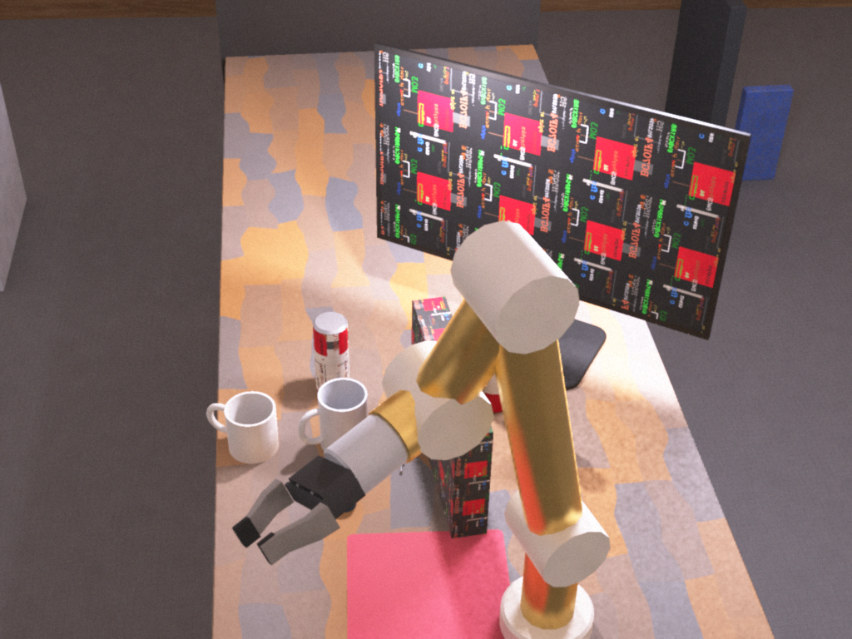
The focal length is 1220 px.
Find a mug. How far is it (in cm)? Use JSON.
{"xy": [251, 437], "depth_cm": 176.5}
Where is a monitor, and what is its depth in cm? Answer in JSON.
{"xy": [564, 185], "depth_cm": 180.6}
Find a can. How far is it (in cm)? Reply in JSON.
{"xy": [330, 348], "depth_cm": 184.6}
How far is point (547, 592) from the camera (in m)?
1.486
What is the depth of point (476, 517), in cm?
167.2
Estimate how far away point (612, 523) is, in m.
1.717
